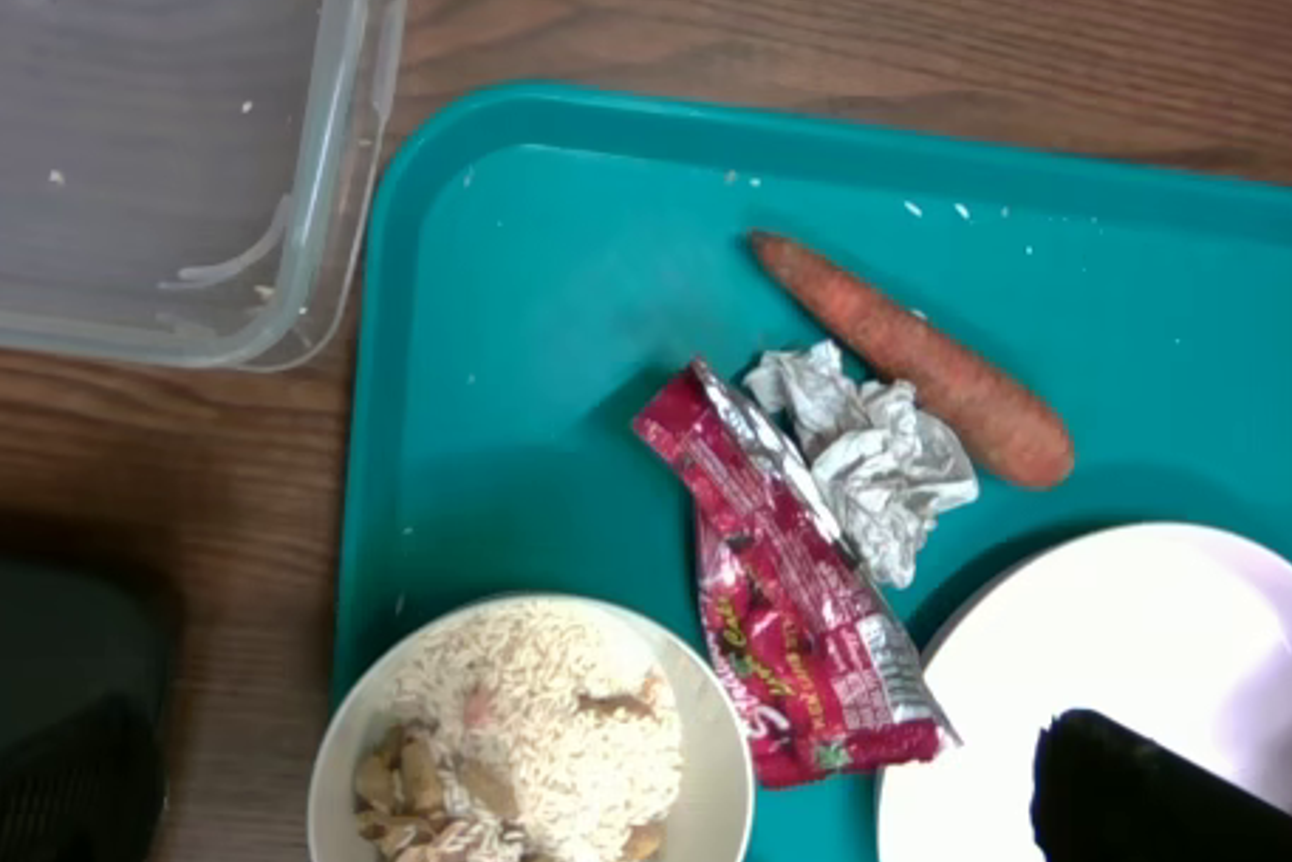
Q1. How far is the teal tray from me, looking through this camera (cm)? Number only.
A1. 31.7

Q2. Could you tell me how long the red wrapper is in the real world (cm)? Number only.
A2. 13.0

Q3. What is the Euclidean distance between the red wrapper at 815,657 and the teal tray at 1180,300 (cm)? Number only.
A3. 18.4

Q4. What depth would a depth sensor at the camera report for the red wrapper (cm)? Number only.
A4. 26.8

